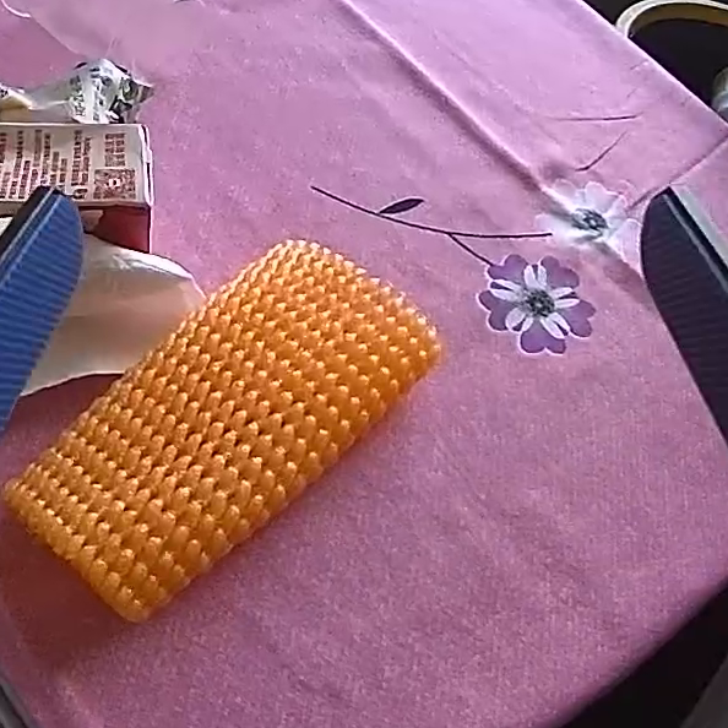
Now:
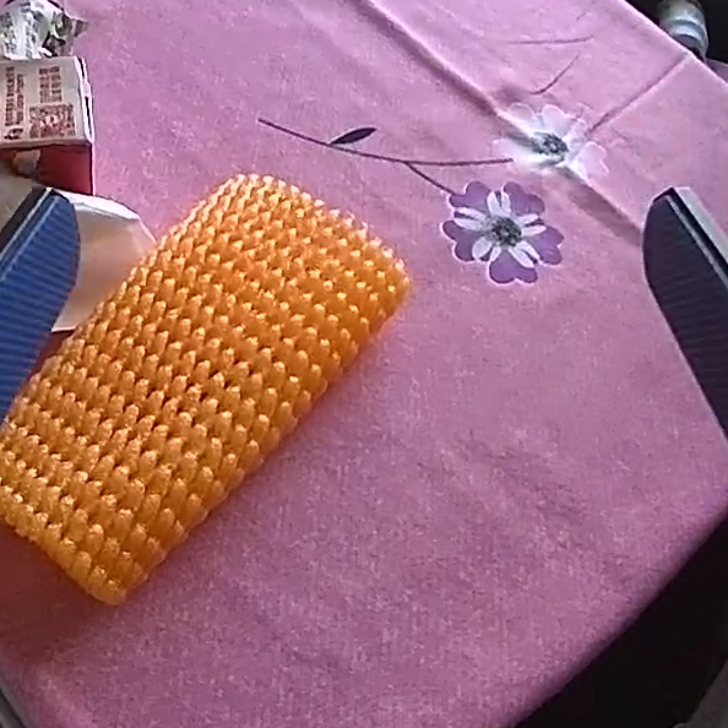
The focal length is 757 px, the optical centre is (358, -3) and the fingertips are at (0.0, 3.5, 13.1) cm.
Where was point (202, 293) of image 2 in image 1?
[244, 348]
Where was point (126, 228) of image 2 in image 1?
[179, 285]
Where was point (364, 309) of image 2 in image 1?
[395, 371]
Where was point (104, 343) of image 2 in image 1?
[151, 388]
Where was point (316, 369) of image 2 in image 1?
[345, 424]
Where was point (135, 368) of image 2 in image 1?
[177, 412]
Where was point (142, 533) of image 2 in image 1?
[169, 560]
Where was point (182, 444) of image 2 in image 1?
[213, 483]
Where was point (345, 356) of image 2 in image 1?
[373, 413]
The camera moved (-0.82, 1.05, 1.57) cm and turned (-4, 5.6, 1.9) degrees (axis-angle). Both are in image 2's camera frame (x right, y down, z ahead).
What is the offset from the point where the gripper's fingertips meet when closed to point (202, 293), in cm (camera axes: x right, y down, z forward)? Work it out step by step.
Same point in image 1: (244, 348)
Lens distortion: too large to triangulate
Depth by eye ≈ 19.8 cm
Right of the camera ≈ -4.4 cm
Down from the camera ≈ 8.3 cm
From the fingertips = (right, down, depth) − fingertips = (-4.4, 8.3, 19.8) − (0.0, 3.5, 13.1) = (-4.4, 4.8, 6.7) cm
Between the fingers? no
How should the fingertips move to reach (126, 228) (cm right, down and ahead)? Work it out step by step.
Same point in image 1: (179, 285)
Lens distortion: too large to triangulate
Depth by eye ≈ 20.8 cm
Right of the camera ≈ -6.8 cm
Down from the camera ≈ 6.8 cm
From the fingertips = (right, down, depth) − fingertips = (-6.8, 6.8, 20.8) − (0.0, 3.5, 13.1) = (-6.8, 3.3, 7.7) cm
Between the fingers? no
